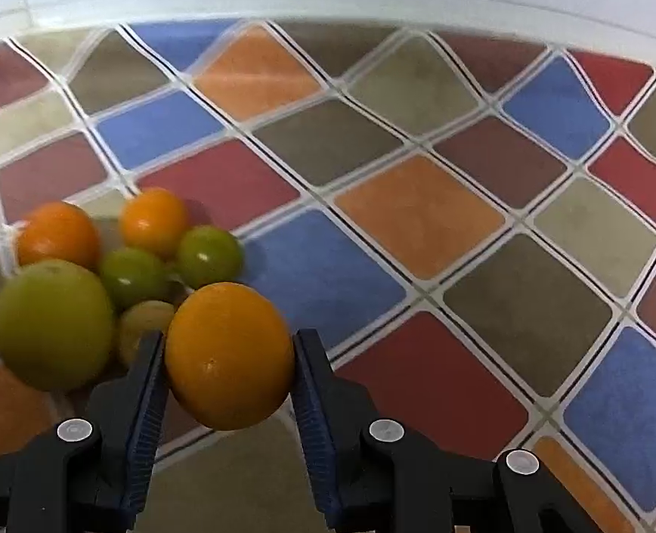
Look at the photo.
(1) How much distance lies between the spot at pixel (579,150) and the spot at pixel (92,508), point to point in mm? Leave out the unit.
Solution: 324
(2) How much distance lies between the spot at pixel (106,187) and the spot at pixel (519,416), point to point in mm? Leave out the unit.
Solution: 237
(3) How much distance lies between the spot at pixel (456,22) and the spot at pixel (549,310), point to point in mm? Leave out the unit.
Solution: 210
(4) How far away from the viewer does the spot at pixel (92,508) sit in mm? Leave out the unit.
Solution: 61
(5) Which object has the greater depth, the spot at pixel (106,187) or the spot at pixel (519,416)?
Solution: spot at pixel (106,187)
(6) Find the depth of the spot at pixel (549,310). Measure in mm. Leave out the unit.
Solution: 202
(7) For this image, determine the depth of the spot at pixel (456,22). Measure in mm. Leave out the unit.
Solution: 292
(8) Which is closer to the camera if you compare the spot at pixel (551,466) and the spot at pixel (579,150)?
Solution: spot at pixel (551,466)
